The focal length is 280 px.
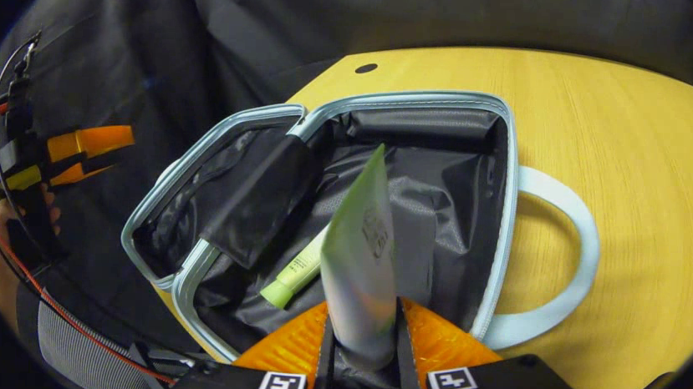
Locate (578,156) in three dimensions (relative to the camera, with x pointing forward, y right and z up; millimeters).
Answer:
(211, 258, 46)

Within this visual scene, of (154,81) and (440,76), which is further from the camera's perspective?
(154,81)

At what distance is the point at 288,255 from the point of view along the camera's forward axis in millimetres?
267

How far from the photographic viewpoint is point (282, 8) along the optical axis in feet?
1.672

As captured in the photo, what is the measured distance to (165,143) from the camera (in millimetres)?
729

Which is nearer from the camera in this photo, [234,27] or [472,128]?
[472,128]

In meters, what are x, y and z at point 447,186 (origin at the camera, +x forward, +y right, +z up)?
(0.262, 0.104, 0.009)

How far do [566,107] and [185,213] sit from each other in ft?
1.885

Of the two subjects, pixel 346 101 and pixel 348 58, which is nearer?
pixel 346 101

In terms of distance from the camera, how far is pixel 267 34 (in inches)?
23.64

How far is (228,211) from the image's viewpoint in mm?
237

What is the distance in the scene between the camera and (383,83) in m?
0.455

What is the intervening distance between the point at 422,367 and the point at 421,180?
230 millimetres

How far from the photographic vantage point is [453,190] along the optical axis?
25.6 cm

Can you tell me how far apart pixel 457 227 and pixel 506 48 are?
48.9 cm

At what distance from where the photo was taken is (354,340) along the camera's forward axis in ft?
0.321

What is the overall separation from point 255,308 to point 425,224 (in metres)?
0.194

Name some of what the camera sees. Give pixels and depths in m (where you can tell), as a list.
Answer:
- small green tube (296, 273): 0.228 m
- tall pale-green tube (363, 254): 0.091 m
- suitcase (509, 154): 0.176 m
- wooden table (648, 154)
